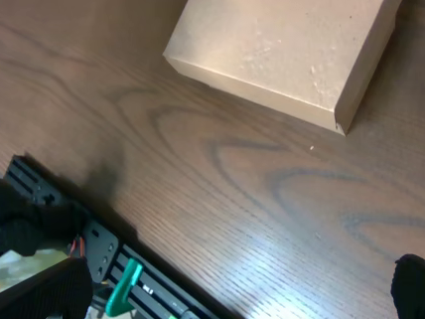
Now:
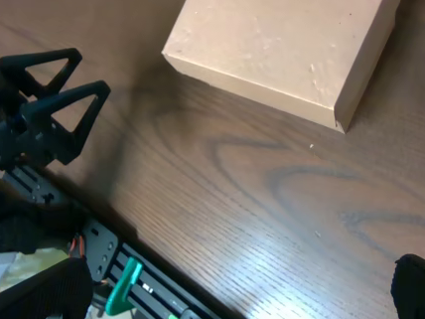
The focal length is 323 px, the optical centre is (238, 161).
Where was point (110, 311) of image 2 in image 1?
[110, 312]
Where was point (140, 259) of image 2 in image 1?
[140, 261]
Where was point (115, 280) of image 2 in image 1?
[115, 281]
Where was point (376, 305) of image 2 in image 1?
[376, 307]
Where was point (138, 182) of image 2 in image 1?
[139, 183]
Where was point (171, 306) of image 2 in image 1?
[171, 307]
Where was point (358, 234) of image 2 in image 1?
[359, 235]
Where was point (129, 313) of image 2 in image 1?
[129, 314]
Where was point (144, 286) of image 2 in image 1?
[144, 287]
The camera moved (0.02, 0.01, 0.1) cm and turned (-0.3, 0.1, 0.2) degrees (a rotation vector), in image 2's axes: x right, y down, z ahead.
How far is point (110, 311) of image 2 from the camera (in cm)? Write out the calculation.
Same point in image 1: (110, 312)
Lens distortion: small
Corrected for the turn = (110, 312) rotated by (0.3, -0.1, -0.2) degrees = (110, 310)
Parallax in y = 310 − 311 = -1 px, too small to triangulate
Estimated depth ≈ 40.8 cm
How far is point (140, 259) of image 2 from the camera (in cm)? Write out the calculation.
Same point in image 1: (140, 261)
Lens distortion: small
Corrected for the turn = (140, 261) rotated by (0.3, -0.1, -0.2) degrees = (140, 260)
Parallax in y = 260 − 259 = 1 px, too small to triangulate
Estimated depth ≈ 42.0 cm
